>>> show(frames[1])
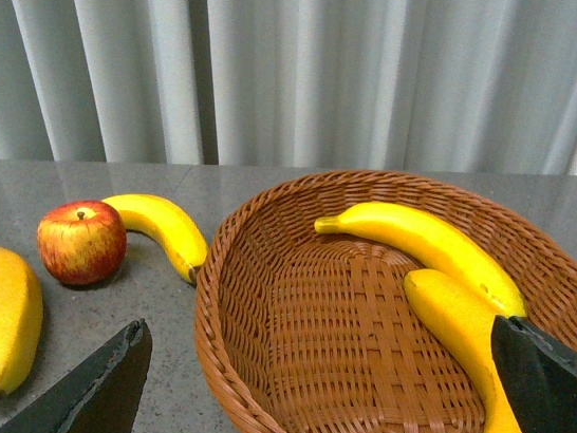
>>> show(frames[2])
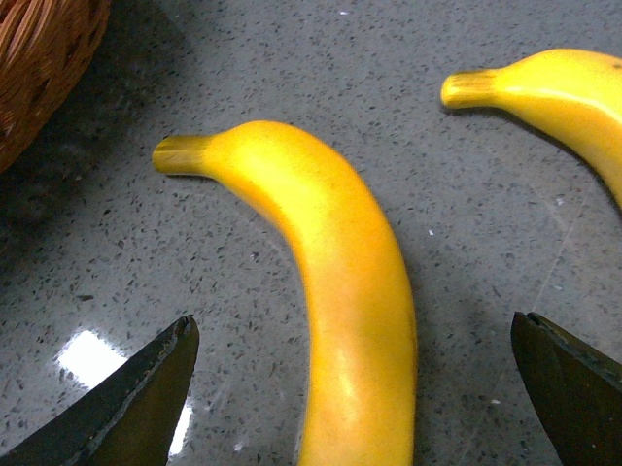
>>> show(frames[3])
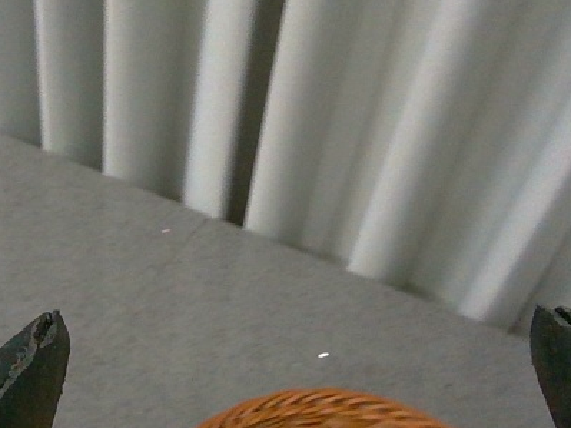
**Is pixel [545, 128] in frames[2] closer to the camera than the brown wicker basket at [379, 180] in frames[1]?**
Yes

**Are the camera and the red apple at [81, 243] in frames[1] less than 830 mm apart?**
Yes

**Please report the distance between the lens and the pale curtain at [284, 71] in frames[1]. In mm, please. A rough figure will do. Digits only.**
605

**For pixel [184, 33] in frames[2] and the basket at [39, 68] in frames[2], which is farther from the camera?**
pixel [184, 33] in frames[2]

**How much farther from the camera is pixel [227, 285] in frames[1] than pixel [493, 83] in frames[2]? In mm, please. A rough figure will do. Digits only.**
114

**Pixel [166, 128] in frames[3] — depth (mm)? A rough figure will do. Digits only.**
608

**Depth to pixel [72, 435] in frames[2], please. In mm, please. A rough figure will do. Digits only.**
63

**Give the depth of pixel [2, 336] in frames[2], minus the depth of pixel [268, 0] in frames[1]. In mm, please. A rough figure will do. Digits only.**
-417

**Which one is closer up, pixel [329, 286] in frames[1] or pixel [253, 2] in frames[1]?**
pixel [329, 286] in frames[1]

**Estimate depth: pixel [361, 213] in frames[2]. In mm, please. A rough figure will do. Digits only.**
135

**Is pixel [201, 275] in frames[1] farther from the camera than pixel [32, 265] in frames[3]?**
No

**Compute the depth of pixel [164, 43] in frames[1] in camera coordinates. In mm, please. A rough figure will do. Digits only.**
570

